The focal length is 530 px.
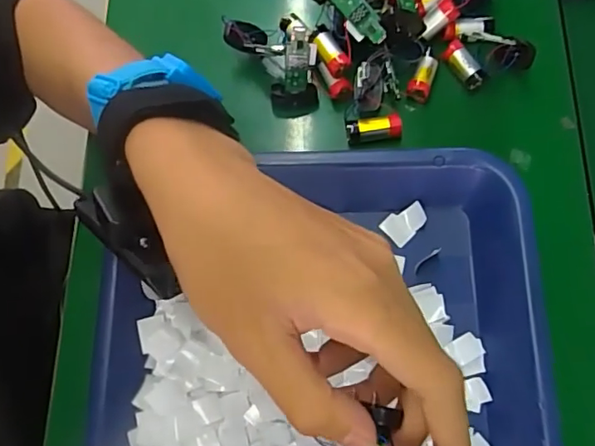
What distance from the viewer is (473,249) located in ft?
1.083

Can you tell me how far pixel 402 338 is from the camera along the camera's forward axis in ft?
0.557

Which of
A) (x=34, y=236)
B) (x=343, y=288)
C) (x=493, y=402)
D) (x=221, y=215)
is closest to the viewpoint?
(x=343, y=288)

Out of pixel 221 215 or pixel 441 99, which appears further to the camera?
pixel 441 99

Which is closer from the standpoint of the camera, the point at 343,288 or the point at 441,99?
the point at 343,288

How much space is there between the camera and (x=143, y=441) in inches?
12.02

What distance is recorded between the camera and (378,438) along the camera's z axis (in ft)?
0.623

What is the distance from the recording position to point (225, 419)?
30.6 cm

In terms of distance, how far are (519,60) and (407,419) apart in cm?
26.6

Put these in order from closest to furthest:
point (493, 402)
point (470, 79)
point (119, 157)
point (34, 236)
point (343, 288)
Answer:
point (343, 288), point (119, 157), point (493, 402), point (470, 79), point (34, 236)

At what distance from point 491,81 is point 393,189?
0.113 m

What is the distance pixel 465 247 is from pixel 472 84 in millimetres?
118

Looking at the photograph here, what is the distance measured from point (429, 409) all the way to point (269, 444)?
0.155m

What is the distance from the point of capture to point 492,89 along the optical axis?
0.365 metres

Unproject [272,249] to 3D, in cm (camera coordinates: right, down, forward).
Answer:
(-0.8, 0.9, 18.1)

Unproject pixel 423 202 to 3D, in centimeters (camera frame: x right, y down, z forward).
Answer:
(8.1, -1.3, 33.4)

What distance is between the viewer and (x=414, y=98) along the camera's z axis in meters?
0.360

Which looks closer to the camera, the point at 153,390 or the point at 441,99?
the point at 153,390

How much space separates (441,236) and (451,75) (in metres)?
0.120

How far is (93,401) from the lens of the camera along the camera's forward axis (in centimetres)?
30.6

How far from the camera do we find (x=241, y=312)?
18.5cm

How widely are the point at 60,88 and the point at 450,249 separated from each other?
0.254 m

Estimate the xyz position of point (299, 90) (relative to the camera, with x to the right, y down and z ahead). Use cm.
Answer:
(0.1, -9.0, 36.1)
